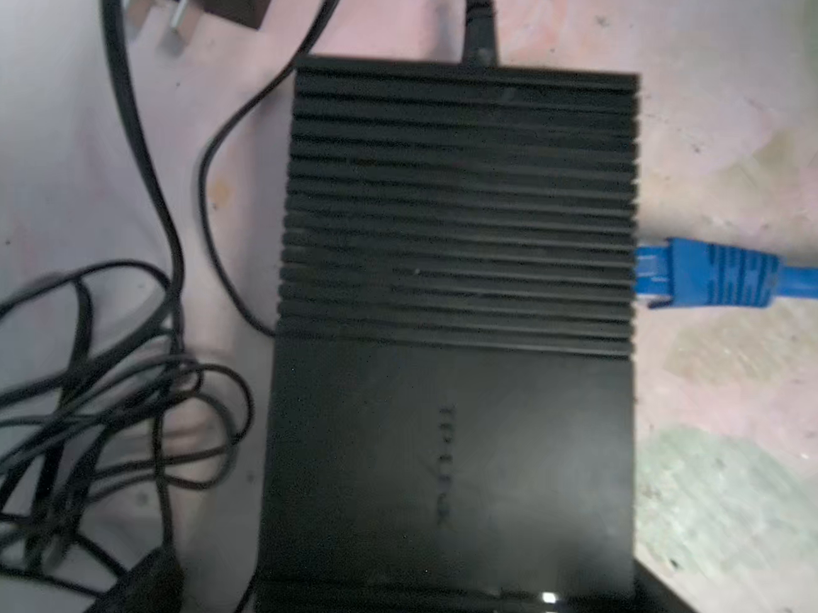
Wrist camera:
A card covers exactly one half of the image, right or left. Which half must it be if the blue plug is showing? left
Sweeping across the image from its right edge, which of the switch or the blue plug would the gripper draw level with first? the blue plug
